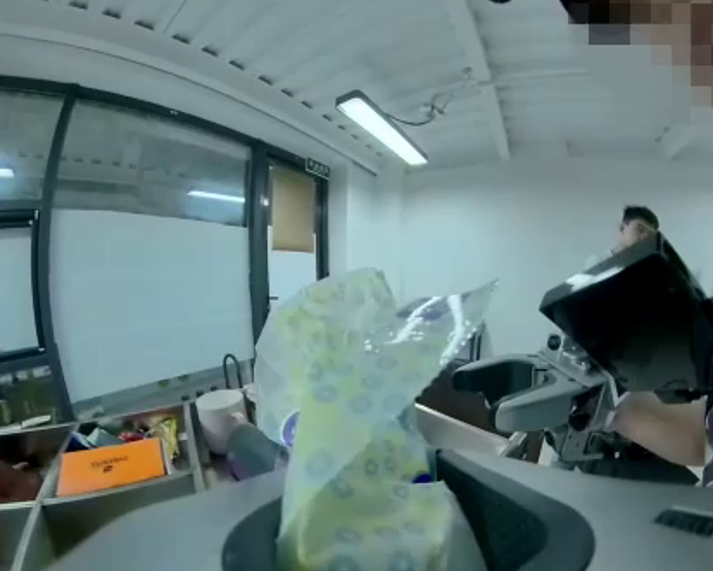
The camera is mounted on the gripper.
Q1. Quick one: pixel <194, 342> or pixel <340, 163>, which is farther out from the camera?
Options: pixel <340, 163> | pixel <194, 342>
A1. pixel <340, 163>

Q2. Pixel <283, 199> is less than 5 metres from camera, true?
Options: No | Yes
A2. Yes

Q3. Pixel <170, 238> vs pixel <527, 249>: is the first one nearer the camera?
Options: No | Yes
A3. Yes

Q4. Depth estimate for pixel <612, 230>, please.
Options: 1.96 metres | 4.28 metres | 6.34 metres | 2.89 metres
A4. 1.96 metres

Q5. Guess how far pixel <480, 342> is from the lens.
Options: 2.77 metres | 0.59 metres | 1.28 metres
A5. 2.77 metres

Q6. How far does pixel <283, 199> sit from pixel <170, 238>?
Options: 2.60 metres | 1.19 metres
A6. 1.19 metres

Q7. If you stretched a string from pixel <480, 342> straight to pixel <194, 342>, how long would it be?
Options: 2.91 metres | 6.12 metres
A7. 2.91 metres

